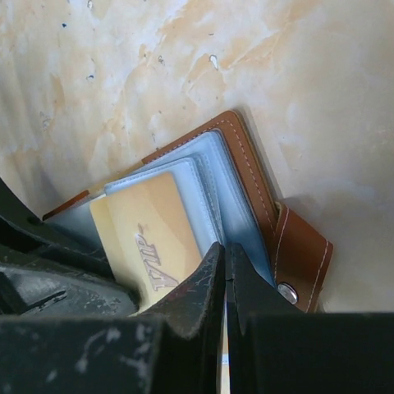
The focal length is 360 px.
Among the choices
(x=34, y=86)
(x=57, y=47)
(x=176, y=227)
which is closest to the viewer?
(x=176, y=227)

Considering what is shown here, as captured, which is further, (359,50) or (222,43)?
(222,43)

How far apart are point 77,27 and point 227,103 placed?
0.105 m

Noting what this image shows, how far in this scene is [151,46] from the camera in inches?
6.54

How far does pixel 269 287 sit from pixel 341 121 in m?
0.063

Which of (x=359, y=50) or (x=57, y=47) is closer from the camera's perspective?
(x=359, y=50)

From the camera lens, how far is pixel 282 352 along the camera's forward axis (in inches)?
1.22

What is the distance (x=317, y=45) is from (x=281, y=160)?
0.139 feet

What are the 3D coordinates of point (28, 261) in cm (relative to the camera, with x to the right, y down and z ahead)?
(-7.9, 3.1, 17.7)

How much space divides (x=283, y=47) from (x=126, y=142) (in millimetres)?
98

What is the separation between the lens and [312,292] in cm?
13.4

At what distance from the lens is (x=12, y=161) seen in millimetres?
280

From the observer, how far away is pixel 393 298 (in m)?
0.118

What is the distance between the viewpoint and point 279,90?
0.426ft

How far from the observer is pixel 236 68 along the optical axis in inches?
5.50

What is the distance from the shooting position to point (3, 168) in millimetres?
291

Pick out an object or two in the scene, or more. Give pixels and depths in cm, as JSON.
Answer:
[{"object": "snap strap", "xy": [303, 254], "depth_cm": 13.3}, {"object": "gold credit card", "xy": [139, 226], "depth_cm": 17.3}]

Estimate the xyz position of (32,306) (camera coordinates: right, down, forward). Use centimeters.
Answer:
(-8.0, 5.4, 18.2)
